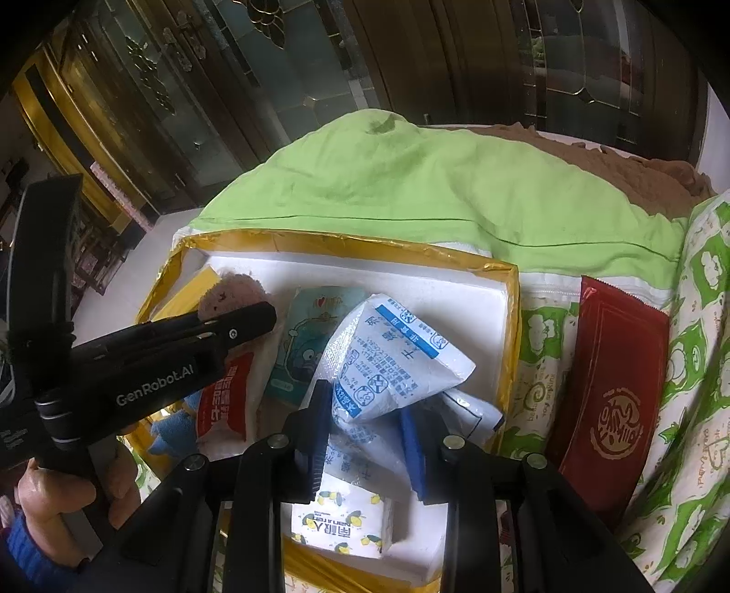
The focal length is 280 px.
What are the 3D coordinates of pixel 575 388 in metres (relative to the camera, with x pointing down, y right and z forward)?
(0.041, 0.118, 0.117)

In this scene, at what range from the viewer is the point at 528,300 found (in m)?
0.16

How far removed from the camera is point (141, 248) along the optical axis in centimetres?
176.0

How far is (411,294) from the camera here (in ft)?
0.57

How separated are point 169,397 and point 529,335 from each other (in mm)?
184

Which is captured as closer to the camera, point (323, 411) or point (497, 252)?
point (323, 411)

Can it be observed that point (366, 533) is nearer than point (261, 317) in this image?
Yes

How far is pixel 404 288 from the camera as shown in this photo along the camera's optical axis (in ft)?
0.58

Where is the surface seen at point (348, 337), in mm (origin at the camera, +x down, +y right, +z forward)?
(10, -5, 121)

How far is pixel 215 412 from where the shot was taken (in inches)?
5.50

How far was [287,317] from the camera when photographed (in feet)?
0.60

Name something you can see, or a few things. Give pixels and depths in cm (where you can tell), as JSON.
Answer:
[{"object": "lemon-print pack", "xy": [341, 525], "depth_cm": 11.4}, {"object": "dark red pouch", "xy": [616, 392]}]

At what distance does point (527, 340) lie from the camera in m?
0.15

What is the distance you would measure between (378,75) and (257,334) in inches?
32.42

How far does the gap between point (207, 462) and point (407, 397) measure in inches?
2.69

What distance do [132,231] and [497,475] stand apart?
282.0 cm

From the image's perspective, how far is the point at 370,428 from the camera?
99 millimetres

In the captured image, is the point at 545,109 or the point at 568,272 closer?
the point at 568,272
